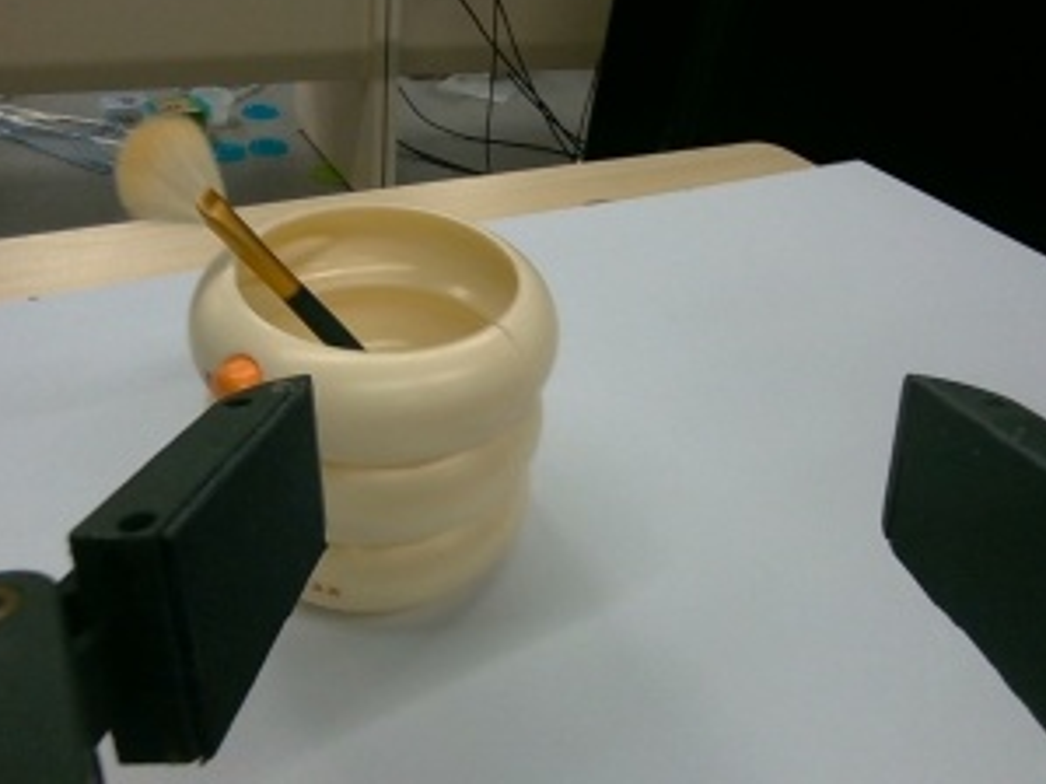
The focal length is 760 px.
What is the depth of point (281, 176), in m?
1.894
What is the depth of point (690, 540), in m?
0.282
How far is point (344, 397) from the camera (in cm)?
18.2
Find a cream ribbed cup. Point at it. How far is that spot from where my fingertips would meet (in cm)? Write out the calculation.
Where the fingertips would meet: pixel (610, 415), depth ≈ 11.4 cm
Cream ribbed cup: pixel (435, 292), depth ≈ 26.5 cm
Forward = object depth - fingertip depth = 26.5 - 11.4 = 15.1 cm
Right of the fingertips ≈ -4.8 cm
Down from the fingertips ≈ -3.3 cm
Straight-line distance = √(forward² + right² + down²) = √(15.1² + (-4.8)² + (-3.3)²) = 16.2 cm
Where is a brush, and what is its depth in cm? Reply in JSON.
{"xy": [166, 176], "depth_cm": 18.6}
